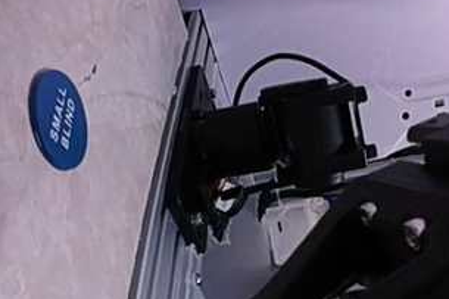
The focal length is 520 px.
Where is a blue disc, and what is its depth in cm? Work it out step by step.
Location: (56, 109)
Endpoints: (48, 71), (68, 170)
Apparent span = sqrt((68 - 48)^2 + (170 - 71)^2) = 101 px
True span ≈ 4.7 cm
Depth = focal length * true span / apparent span = 520 * 4.7 / 101 = 24.2 cm
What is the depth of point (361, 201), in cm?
13.1
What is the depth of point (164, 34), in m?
0.441
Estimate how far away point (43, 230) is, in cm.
21.0
